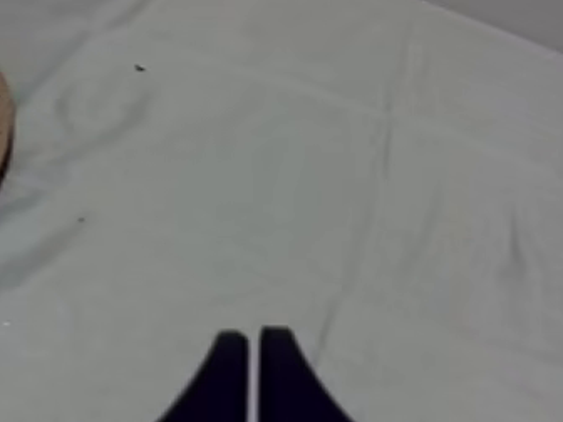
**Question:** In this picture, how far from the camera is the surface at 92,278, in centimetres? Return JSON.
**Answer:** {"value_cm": 30.5}

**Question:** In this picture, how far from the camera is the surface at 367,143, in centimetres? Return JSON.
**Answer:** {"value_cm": 42.0}

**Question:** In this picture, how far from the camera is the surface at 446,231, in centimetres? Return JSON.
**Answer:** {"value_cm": 38.0}

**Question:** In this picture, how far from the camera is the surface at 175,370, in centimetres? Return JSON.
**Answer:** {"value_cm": 28.3}

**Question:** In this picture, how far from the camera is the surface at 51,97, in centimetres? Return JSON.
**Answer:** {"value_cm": 38.7}

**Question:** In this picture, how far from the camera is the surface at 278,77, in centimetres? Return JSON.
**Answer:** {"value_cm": 44.9}

